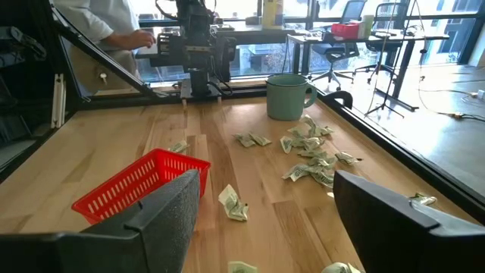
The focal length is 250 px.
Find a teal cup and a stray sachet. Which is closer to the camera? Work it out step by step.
Teal cup: at (286, 86), depth ≈ 60.2 cm
Stray sachet: at (236, 208), depth ≈ 37.6 cm
Comparison: 37.6 < 60.2
Closer to the camera: stray sachet
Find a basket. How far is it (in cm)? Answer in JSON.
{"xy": [162, 164], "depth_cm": 41.8}
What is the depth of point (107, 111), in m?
0.706
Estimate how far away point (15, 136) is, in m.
2.090
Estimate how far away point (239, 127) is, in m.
0.617
